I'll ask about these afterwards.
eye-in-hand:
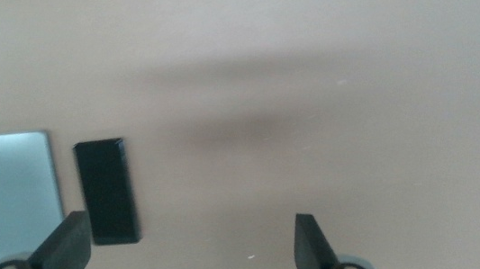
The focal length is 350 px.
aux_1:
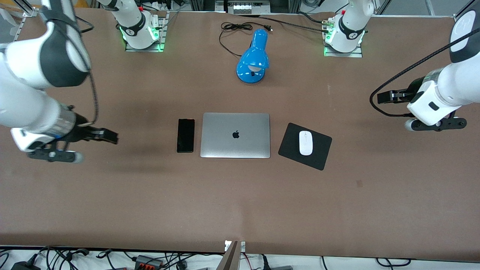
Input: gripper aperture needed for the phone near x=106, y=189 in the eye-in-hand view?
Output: I'd estimate 7.4 centimeters.
